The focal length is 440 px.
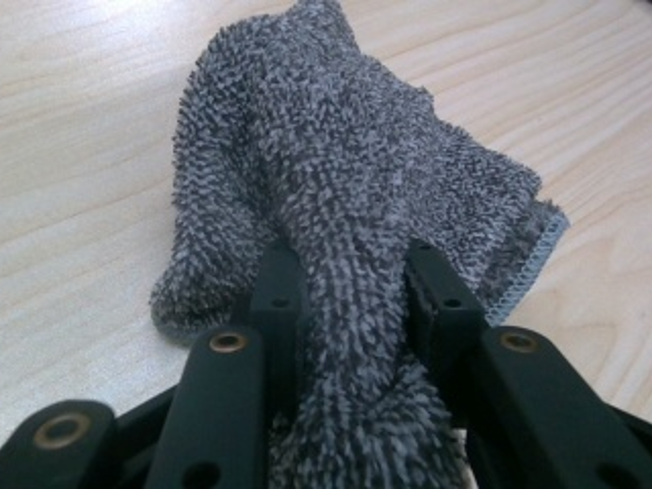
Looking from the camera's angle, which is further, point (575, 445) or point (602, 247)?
point (602, 247)

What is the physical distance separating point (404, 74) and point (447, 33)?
3.9 cm

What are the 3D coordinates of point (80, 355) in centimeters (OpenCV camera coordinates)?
(-6.4, 2.9, 11.1)

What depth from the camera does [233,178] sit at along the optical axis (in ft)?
0.354

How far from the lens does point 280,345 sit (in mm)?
73

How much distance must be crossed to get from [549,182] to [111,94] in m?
0.168

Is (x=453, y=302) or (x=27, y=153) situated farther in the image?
(x=27, y=153)

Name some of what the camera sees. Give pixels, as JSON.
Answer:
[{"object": "cloth", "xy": [331, 161]}]

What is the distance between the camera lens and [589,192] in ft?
0.613

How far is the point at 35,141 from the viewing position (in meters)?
0.131

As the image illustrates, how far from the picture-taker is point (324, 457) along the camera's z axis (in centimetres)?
6.7

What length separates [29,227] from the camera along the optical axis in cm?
12.0

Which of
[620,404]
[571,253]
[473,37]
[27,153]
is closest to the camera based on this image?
[27,153]

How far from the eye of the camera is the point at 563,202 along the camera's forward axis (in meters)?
0.180

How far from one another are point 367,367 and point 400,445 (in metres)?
0.013

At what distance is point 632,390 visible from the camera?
0.503 ft

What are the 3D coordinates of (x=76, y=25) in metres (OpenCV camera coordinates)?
(-0.089, -0.078, 0.152)
